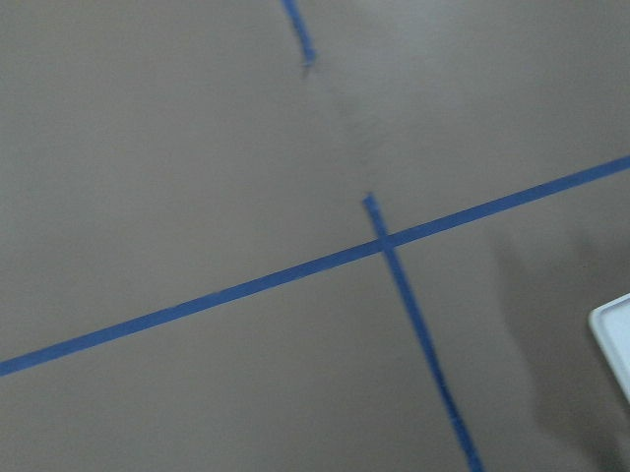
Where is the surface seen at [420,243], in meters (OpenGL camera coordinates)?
(0.081, -0.004, -0.352)

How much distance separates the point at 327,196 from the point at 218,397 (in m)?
0.171

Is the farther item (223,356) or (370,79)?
(370,79)

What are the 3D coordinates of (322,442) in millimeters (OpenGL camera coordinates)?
(5, -147, -328)

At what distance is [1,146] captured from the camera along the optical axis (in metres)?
0.359

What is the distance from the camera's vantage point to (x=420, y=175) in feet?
1.184

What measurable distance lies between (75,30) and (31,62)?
43 millimetres

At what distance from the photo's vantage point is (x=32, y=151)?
14.11 inches

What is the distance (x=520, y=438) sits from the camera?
33.0cm

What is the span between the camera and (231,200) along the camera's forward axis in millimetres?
355

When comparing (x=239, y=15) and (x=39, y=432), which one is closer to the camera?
(x=39, y=432)

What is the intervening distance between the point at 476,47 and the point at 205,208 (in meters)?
0.259

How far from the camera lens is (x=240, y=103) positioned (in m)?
0.368

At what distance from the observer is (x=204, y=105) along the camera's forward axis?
36.7cm

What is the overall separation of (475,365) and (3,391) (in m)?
0.345

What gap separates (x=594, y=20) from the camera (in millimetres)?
386

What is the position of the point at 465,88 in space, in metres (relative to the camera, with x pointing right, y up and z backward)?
(0.122, 0.122, -0.373)

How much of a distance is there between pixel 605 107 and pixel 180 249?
36.0 cm

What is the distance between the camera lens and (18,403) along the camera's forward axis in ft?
1.080

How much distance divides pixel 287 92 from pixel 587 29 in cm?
25.9

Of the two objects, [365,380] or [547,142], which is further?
[547,142]
